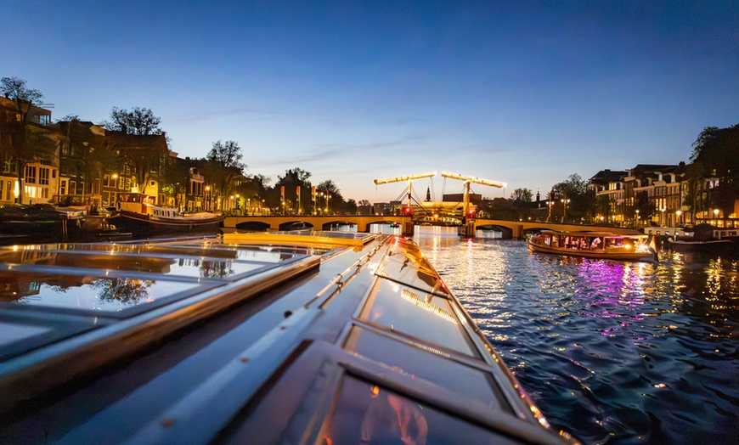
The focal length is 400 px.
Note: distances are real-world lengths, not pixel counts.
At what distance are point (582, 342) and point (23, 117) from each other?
39171mm

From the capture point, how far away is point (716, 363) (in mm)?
6238

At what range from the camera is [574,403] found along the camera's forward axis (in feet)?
14.6

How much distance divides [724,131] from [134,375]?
2323 inches

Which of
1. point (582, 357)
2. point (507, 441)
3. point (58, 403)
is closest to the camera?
point (58, 403)

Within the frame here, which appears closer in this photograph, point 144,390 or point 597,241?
point 144,390

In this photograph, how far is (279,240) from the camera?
674 centimetres

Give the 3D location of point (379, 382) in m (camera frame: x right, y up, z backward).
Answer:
(0.03, -0.57, -1.41)

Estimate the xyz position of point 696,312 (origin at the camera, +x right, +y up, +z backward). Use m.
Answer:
(8.39, -2.32, -10.25)

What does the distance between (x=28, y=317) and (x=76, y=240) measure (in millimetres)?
28967

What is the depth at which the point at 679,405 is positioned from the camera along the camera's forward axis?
4570mm

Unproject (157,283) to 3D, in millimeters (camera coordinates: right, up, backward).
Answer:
(-1118, -321, -2105)

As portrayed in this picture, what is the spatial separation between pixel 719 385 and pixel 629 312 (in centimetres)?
489

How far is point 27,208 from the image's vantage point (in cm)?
2528

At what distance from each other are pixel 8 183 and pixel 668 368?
136 feet

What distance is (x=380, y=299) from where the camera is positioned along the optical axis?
322 centimetres

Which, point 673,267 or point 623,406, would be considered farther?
point 673,267

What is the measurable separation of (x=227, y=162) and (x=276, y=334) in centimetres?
5907

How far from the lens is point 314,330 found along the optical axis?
5.96ft

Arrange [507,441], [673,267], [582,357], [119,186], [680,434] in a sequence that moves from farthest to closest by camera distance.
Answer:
[119,186], [673,267], [582,357], [680,434], [507,441]

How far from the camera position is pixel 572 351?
6438 mm

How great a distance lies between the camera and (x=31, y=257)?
2.89 metres

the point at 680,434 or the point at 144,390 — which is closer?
the point at 144,390
